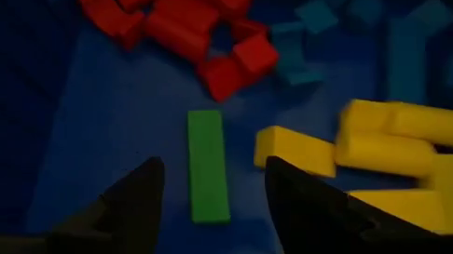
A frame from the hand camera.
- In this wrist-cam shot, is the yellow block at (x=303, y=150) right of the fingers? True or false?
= True
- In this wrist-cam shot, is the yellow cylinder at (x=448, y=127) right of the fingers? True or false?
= True
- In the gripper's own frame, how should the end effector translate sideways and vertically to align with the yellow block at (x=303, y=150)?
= 0.081 m right and 0.052 m down
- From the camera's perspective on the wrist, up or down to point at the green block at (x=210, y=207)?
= down
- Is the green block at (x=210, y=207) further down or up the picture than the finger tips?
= Down
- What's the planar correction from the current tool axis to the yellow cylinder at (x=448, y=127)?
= 0.191 m right and 0.032 m down
